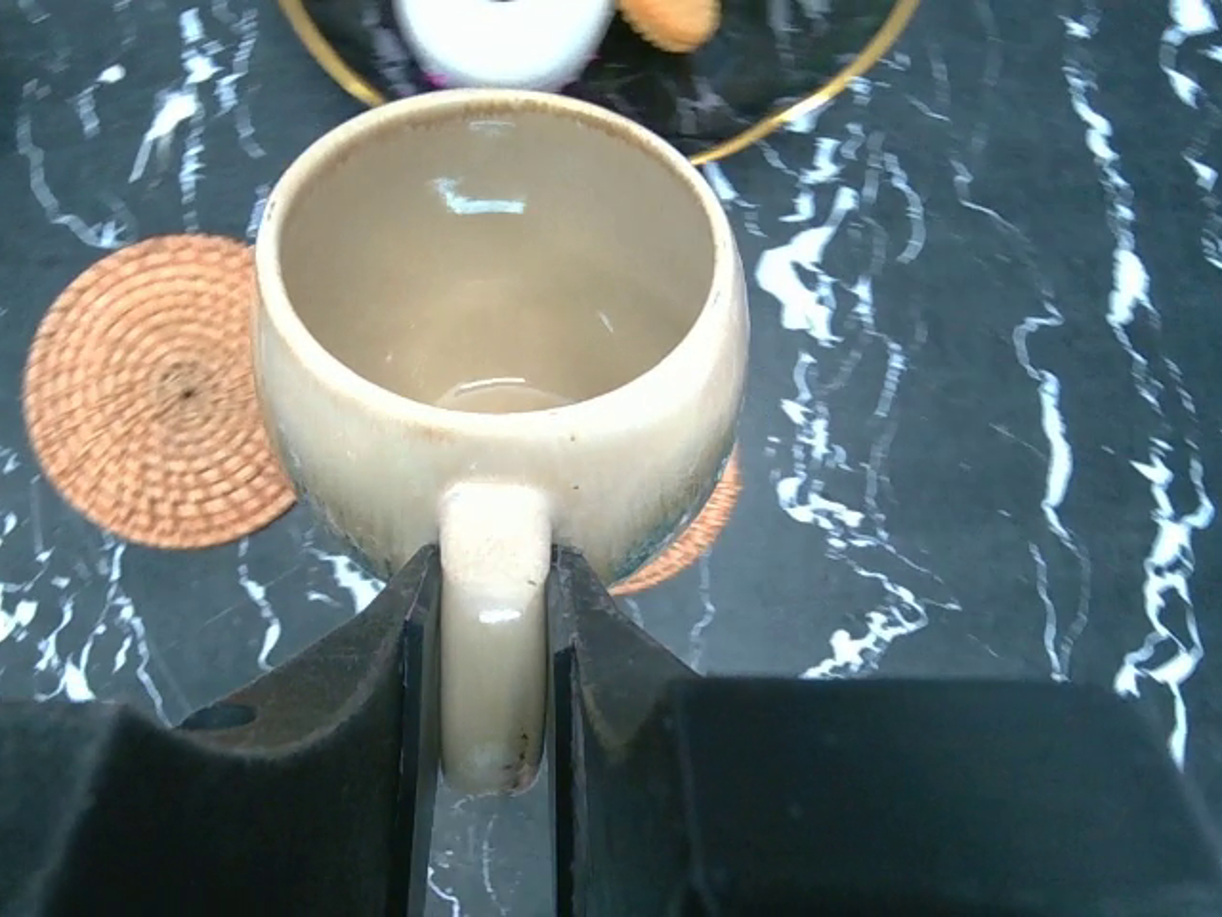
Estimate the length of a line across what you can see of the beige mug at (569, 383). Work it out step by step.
Real size ~ 8.9 cm
Edges: (320, 513), (746, 293)
Size in pixels = sqrt((746 - 320)**2 + (513 - 293)**2) = 479 px
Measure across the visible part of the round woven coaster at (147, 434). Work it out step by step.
Real size ~ 10.3 cm
Edges: (122, 249), (175, 546)
Size in pixels = sqrt((175 - 122)**2 + (546 - 249)**2) = 302 px
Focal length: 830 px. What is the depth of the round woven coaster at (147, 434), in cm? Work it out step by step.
Depth = focal length * real size / size in pixels = 830 * 10.3 / 302 = 28.3 cm
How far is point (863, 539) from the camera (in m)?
0.29
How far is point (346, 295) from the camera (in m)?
0.18
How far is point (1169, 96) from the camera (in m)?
0.31
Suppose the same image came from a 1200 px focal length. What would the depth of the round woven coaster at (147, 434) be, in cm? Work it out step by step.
Depth = focal length * real size / size in pixels = 1200 * 10.3 / 302 = 40.9 cm
